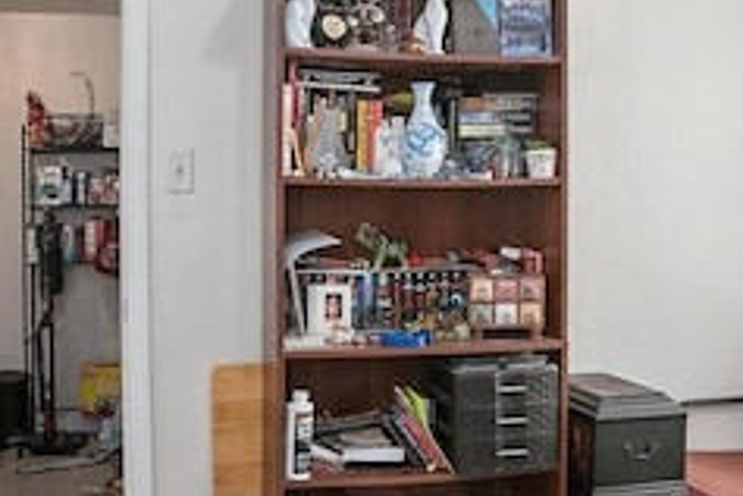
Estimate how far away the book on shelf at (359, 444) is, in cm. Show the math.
Opposite edges: (311, 449), (404, 447)
Physical size ≈ 25.6 cm
Size in the image = √((404 - 311)² + (449 - 447)²) = 93 px
Focal length ≈ 930 px
Depth = focal length · physical size / size in the image = 930 · 25.6 / 93 = 256.0 cm
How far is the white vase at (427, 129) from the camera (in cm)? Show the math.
Opposite edges: (424, 80), (424, 179)
Physical size ≈ 27.4 cm
Size in the image = 179 - 80 = 99 px
Depth = focal length · physical size / size in the image = 930 · 27.4 / 99 = 257.4 cm
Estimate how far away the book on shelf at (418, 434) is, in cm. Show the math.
Opposite edges: (401, 385), (432, 474)
Physical size ≈ 26.1 cm
Size in the image = √((432 - 401)² + (474 - 385)²) = 94 px
Depth = focal length · physical size / size in the image = 930 · 26.1 / 94 = 258.2 cm
